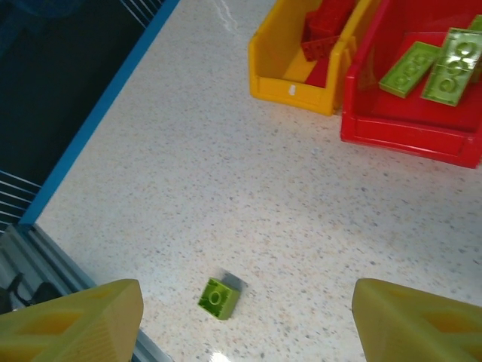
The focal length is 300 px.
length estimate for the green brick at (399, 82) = 2.5 inches.
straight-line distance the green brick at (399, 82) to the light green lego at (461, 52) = 2.3 inches.
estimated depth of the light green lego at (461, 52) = 10.6 inches.
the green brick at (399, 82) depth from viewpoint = 12.5 inches.
